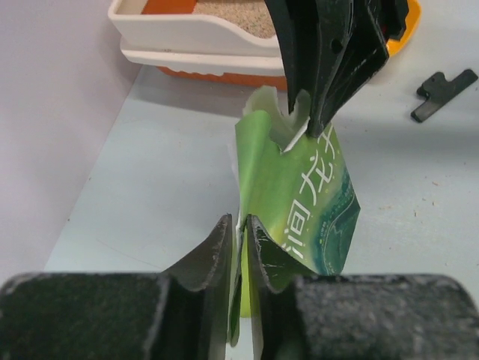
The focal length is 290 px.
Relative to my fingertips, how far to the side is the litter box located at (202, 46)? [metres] For the litter box located at (202, 46): 0.059 m left.
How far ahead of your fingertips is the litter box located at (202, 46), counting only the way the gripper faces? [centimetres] About 37.7 cm.
